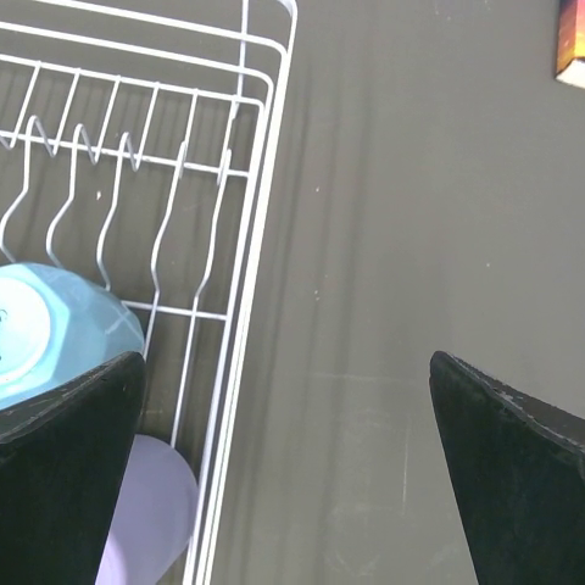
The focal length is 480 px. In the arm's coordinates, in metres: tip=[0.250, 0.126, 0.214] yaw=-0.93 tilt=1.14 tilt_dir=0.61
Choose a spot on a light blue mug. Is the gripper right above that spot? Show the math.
Light blue mug: at (6, 334)
Spot straight below the gripper: (266, 397)
Offset right in the picture ≈ -0.119 m
Offset up in the picture ≈ 0.018 m
Picture right, in the arm's axes = (cos(yaw), sin(yaw)) = (cos(-0.93), sin(-0.93)) = (0.598, -0.802)
Picture up, in the arm's axes = (-sin(yaw), cos(yaw)) = (0.802, 0.598)
Move = offset right × picture right + offset up × picture up = -0.119 × (0.598, -0.802) + 0.018 × (0.802, 0.598) = (-0.057, 0.106) m
Goal = tip + move = (0.250, 0.126) + (-0.057, 0.106) = (0.193, 0.232) m
Distance to move = √((-0.057)² + 0.106²) = 0.120 m
Lined up (within 0.02 m)? 0.120 ≥ 0.02, so no
